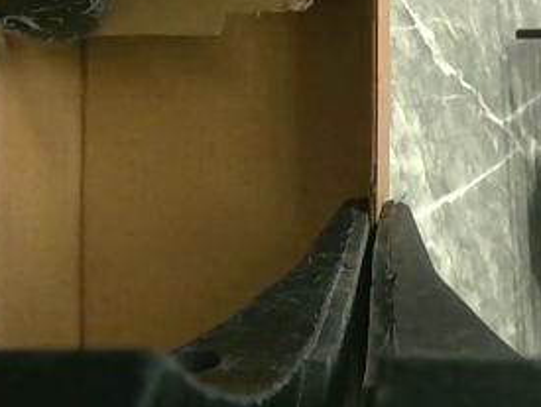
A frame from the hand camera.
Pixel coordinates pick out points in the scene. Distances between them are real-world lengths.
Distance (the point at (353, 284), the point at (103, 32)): 8.3 cm.
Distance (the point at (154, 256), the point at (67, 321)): 2.7 cm.
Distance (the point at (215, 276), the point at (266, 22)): 5.7 cm.
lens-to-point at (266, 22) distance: 15.7 cm.
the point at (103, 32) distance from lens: 15.8 cm.
